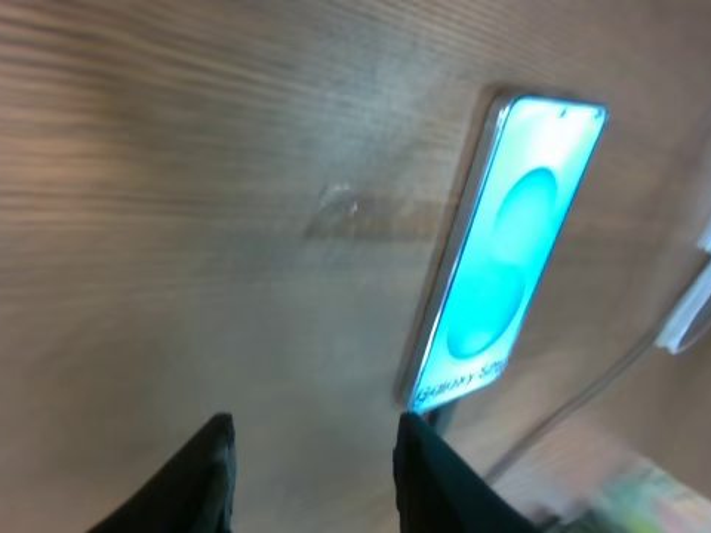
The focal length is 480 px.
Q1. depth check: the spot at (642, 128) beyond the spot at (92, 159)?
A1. Yes

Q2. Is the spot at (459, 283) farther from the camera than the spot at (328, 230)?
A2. Yes

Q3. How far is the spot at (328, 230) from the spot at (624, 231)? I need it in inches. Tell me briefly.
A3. Roughly 8.9 inches in a straight line.

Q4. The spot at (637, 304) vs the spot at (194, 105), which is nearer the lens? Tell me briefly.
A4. The closer one is the spot at (194, 105).

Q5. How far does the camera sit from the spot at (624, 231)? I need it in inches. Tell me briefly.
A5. It's about 11.7 inches away.

